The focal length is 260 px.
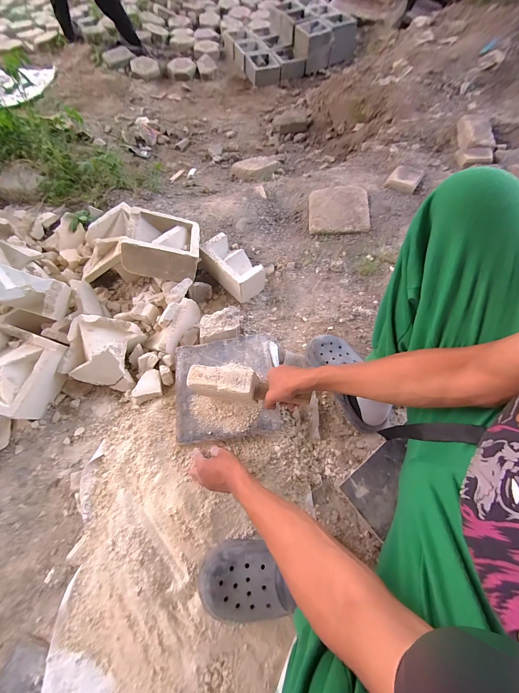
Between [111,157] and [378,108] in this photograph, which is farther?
[378,108]

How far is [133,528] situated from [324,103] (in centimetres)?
205.9

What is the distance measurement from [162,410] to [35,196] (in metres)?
1.015

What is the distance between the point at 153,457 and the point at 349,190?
3.304 feet

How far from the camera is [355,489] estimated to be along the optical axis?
487 millimetres

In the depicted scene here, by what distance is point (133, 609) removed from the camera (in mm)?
470

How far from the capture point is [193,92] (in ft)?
5.679

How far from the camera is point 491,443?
0.917ft

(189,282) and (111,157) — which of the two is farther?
(111,157)

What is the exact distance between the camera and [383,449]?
513 mm

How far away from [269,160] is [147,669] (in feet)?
5.843

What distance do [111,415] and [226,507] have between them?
1.241ft

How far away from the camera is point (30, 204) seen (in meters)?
0.993

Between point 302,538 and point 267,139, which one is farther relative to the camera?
point 267,139

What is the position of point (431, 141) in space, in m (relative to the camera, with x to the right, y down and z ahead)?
(0.748, -0.893, 1.123)

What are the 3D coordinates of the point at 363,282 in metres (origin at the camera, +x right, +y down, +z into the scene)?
(0.331, -0.202, 0.818)

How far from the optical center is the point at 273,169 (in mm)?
1297

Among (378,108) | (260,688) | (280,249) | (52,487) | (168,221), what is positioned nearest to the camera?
(260,688)

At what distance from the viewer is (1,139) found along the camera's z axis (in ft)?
3.485

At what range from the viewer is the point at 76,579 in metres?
0.535

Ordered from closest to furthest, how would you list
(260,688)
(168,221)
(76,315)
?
(260,688) → (76,315) → (168,221)

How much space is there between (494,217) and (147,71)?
7.881 ft

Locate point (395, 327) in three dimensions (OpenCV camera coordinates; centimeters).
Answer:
(23.7, -3.4, 44.9)
